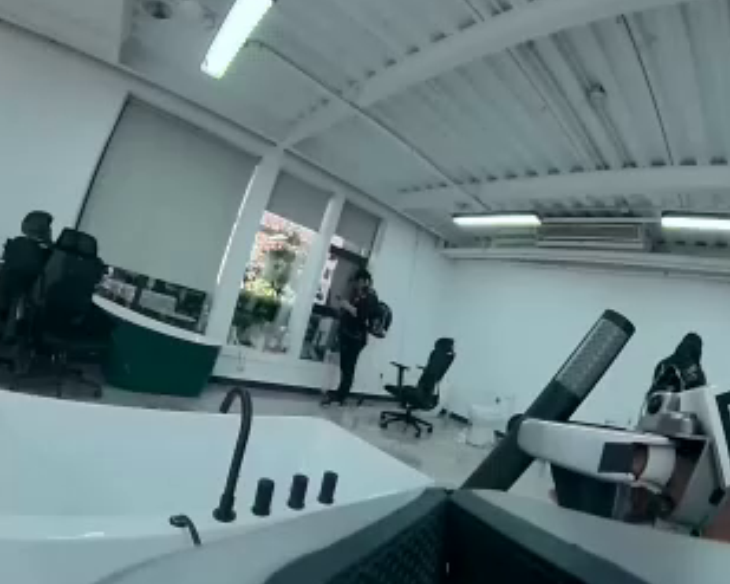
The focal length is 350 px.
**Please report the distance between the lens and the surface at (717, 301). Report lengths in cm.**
Somewhere near 257.2 cm.

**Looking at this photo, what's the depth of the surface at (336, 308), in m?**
I'd say 4.720 m.

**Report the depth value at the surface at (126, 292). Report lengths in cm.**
Somewhere near 349.0 cm.

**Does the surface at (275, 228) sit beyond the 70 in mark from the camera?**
yes

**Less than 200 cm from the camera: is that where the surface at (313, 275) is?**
no

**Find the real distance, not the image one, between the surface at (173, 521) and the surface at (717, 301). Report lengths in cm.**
Around 445.3 cm.

